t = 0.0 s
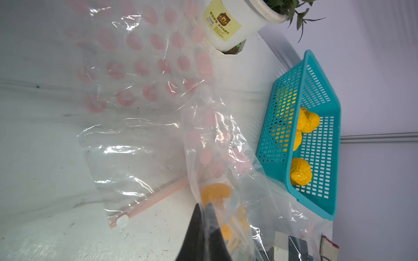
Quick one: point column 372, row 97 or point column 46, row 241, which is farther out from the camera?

point column 372, row 97

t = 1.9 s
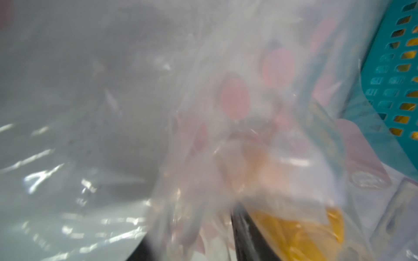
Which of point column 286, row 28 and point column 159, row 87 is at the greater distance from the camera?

point column 286, row 28

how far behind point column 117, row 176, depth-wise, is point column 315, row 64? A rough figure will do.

4 centimeters

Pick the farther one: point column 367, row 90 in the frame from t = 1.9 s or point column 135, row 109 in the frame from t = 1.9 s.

point column 367, row 90 in the frame from t = 1.9 s

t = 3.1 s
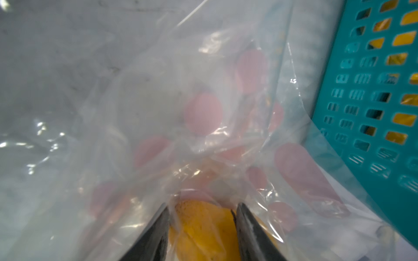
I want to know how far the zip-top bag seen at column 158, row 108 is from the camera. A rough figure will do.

9 centimeters

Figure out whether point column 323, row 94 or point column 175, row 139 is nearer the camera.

point column 175, row 139

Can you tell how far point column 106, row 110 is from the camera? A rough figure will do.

8 centimeters

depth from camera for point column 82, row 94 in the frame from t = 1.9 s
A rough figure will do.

7 centimeters

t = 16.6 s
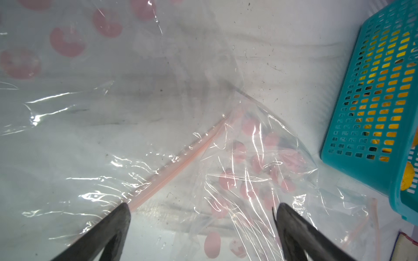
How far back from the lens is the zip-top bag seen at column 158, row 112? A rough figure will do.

17 centimeters

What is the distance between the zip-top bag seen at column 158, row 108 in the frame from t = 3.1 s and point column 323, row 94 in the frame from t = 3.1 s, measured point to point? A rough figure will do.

14 centimeters

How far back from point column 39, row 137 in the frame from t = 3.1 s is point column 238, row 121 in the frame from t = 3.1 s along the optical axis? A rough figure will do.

4 centimeters

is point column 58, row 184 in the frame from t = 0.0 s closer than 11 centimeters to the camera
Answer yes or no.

no

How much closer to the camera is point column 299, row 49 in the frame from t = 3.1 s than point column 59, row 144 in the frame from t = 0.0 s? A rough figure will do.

6 centimeters

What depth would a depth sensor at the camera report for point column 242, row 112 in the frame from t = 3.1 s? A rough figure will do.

11 centimeters

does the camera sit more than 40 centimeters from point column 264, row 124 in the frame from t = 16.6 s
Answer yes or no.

no

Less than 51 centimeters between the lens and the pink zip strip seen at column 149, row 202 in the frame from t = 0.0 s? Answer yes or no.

yes

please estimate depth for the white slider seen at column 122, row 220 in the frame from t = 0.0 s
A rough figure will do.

21 centimeters

